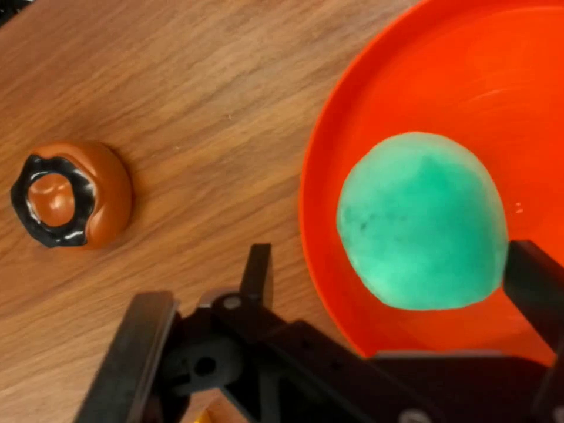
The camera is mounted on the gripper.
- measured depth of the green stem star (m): Not in this picture
